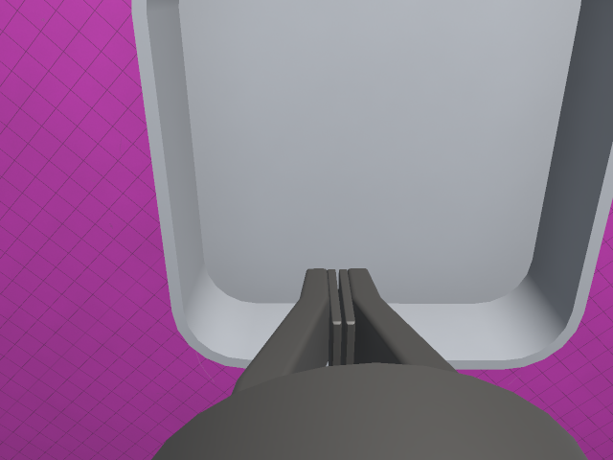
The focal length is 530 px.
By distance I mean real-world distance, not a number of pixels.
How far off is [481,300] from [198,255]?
0.179 metres

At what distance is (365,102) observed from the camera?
0.946 ft

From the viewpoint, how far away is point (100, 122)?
0.979ft

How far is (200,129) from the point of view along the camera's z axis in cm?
29.6

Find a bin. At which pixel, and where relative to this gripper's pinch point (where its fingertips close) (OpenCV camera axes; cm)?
[381, 164], offset (3.4, -5.9, 14.2)

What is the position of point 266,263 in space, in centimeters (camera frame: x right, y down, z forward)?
(-2.5, 2.0, 33.1)

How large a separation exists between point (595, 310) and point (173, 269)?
0.266 m

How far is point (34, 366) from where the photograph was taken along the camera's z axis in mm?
371

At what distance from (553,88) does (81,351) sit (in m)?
0.335

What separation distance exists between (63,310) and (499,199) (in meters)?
0.284

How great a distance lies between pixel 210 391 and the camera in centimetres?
37.8

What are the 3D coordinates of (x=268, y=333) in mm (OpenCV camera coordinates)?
(-22, 61, 313)

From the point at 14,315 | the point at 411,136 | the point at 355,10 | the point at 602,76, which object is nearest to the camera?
the point at 602,76

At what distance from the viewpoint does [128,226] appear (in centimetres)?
32.5

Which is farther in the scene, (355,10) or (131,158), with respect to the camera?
(131,158)

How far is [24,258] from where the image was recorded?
1.101 feet

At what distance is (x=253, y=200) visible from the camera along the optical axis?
31.3 centimetres
